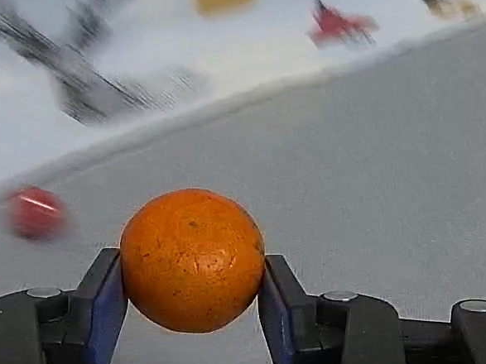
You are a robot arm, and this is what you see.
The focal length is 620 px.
the orange fruit @ (192, 252) z-depth: 13 cm
width across the orange fruit @ (192, 252): 3 cm
estimated depth of the red fruit @ (36, 211): 36 cm
